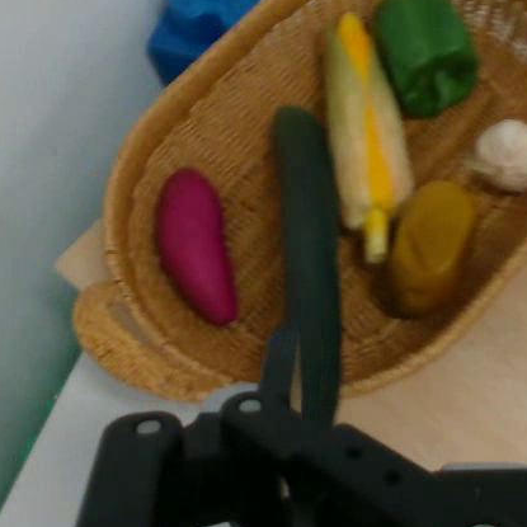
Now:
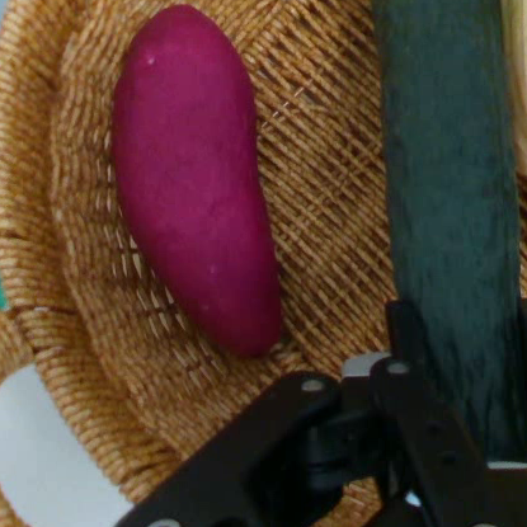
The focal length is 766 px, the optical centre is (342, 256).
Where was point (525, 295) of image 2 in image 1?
[359, 290]
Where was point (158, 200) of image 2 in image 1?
[176, 246]
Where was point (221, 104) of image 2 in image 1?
[206, 205]
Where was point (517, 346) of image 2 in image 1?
[323, 267]
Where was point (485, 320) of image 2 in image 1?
[310, 258]
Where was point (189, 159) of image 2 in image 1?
[191, 228]
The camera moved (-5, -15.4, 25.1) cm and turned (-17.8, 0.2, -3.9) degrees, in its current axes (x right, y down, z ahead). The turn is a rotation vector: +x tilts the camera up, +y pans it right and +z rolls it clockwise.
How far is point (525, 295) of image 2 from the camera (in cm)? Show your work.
Match in image 1: (359, 290)
Lens distortion: small
Corrected for the turn = (359, 290) rotated by (17.8, -0.2, 3.9) degrees = (363, 48)
Disparity in y = 48 - 295 = -247 px
Pixels from centre = 48 - 256 = -208 px
Depth = (focal length * move down - pixels from centre * move ahead) / disparity = (766 * (-15.4) - (-208) * 25.1) / (-247) = (-11796.4 - (-5220.8)) / (-247) = -6575.6 / (-247) = 26.6 cm
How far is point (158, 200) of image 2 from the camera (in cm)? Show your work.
Match in image 1: (176, 246)
Lens distortion: small
Corrected for the turn = (176, 246) rotated by (17.8, -0.2, 3.9) degrees = (173, -13)
Disparity in y = -13 - 200 = -213 px
Pixels from centre = -13 - 256 = -269 px
Depth = (focal length * move down - pixels from centre * move ahead) / disparity = (766 * (-15.4) - (-269) * 25.1) / (-213) = (-11796.4 - (-6751.9)) / (-213) = -5044.5 / (-213) = 23.7 cm
